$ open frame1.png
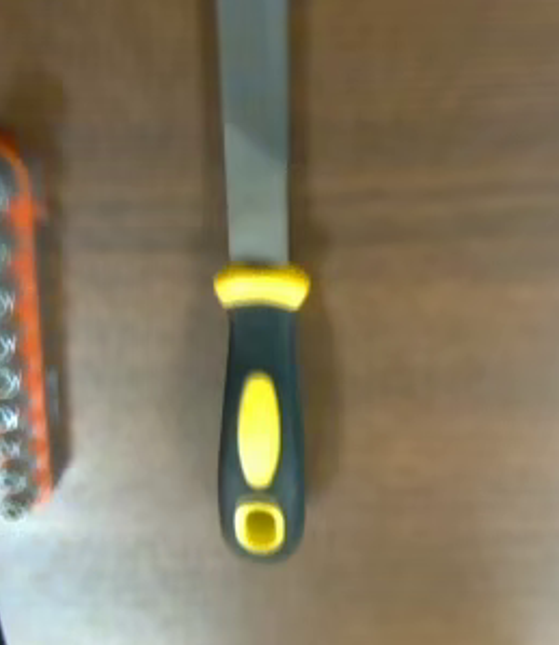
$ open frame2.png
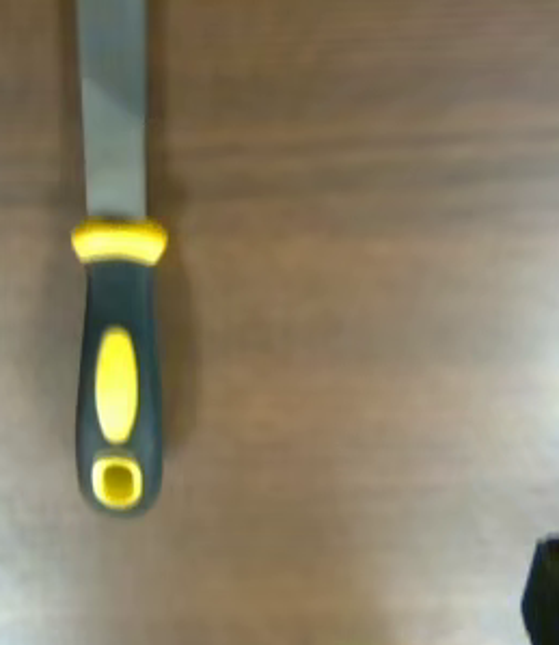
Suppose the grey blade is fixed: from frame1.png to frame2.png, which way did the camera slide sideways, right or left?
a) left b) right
b

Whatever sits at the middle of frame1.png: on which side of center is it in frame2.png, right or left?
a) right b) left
b

